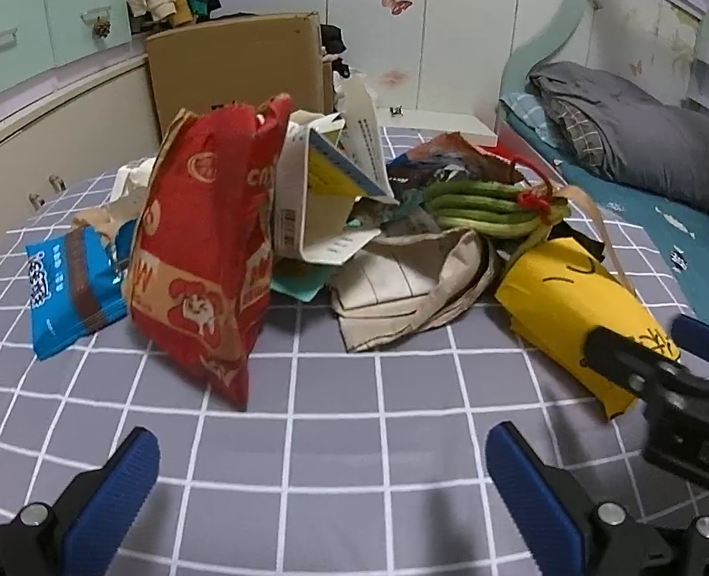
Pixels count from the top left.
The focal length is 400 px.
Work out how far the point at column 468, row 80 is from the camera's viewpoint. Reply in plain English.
The distance from the camera to the point at column 468, row 80 is 60.7 inches.
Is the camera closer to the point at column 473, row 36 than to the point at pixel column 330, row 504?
No.
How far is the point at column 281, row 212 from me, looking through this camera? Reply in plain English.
The camera is separated from the point at column 281, row 212 by 6.5 inches.
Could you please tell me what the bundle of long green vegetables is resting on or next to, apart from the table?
A beige striped cloth bag
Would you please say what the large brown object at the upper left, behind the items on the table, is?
A cardboard box
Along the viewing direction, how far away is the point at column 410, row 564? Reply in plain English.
The distance between the camera and the point at column 410, row 564 comes out to 4.5 inches.
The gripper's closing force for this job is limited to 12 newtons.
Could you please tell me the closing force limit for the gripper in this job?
The gripper's closing force is limited to 12 newtons.
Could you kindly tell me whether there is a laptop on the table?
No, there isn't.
